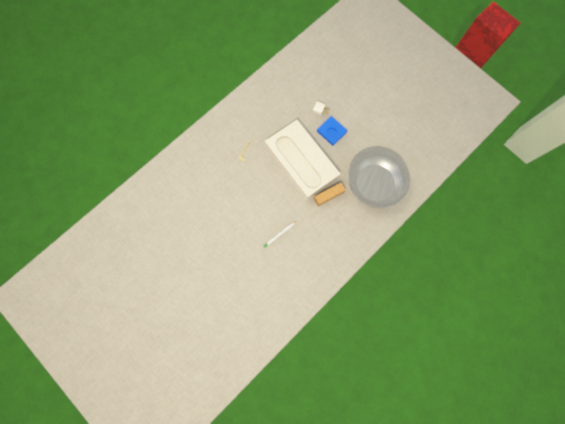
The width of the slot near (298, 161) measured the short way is 5 cm.
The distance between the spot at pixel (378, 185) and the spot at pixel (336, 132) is 19 cm.
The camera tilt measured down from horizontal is 77 degrees.
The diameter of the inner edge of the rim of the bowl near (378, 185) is 16 cm.
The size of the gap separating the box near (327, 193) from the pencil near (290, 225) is 7 cm.
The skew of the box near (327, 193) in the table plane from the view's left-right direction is 29 degrees.
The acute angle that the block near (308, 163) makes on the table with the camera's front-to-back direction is 40 degrees.
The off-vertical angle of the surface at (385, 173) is 88 degrees.
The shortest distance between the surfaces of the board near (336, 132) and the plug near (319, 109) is 1 cm.
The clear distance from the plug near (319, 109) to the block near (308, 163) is 6 cm.
